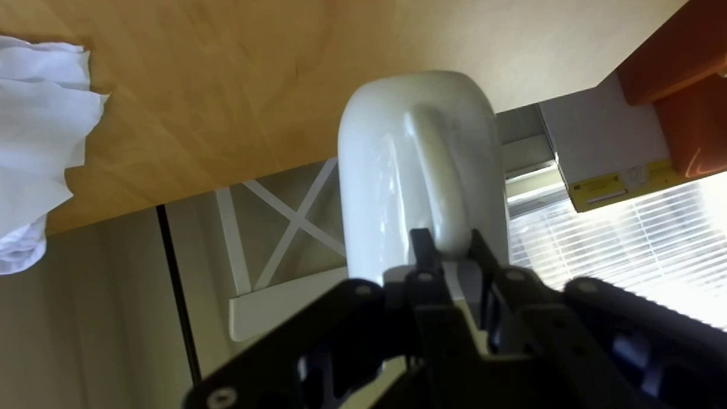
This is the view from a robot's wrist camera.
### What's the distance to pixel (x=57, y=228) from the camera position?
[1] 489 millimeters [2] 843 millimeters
[1] 489 millimeters

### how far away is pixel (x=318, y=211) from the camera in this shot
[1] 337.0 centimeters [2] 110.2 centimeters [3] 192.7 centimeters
[2] 110.2 centimeters

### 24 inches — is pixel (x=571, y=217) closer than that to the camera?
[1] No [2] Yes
[1] No

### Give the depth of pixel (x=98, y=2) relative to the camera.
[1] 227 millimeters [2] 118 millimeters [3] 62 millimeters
[1] 227 millimeters

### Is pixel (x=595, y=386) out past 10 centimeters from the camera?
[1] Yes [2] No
[2] No

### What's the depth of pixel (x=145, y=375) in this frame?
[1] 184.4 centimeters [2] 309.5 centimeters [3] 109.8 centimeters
[3] 109.8 centimeters

